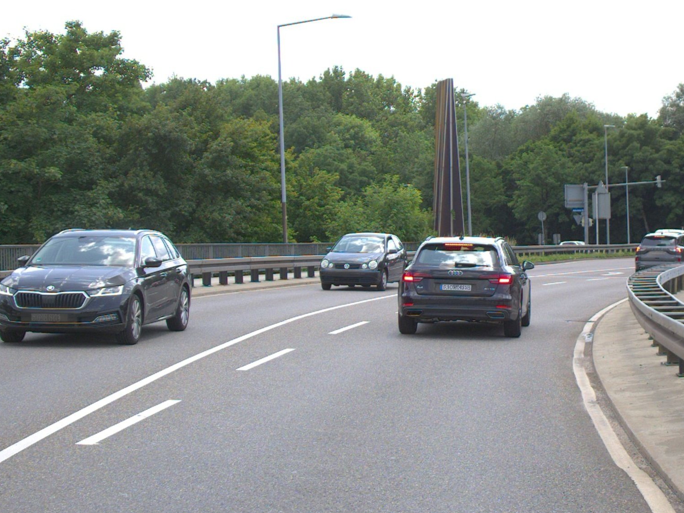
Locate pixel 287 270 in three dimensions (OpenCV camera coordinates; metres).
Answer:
(-1.51, 0.38, 42.77)

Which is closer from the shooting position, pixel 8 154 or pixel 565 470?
pixel 565 470

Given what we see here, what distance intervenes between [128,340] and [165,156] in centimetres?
3170

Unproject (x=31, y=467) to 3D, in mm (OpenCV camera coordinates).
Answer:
(-2003, 1352, 10078)

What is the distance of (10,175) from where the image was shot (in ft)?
173

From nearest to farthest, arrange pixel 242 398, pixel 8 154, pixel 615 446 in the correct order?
pixel 615 446 → pixel 242 398 → pixel 8 154

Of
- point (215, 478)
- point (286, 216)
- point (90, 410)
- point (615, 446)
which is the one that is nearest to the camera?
point (215, 478)

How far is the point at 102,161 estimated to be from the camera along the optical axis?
5128cm

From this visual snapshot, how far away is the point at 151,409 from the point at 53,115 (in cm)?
3886

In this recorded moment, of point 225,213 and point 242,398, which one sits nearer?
point 242,398

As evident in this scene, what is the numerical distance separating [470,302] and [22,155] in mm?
32629

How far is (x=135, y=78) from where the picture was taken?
188ft

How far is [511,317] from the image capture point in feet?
69.8

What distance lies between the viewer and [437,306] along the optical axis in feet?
70.3

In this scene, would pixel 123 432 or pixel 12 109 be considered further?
pixel 12 109

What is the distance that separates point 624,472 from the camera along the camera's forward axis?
1016 centimetres

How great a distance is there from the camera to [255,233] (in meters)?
55.4

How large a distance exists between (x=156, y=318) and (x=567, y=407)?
8.04 metres

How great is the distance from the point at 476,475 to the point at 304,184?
4582cm

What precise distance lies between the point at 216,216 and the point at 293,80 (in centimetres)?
540

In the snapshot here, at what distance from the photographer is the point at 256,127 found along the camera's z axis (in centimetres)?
5288

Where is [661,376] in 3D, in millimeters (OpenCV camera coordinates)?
(3237, 1210, 15750)

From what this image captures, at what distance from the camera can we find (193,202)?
173 feet
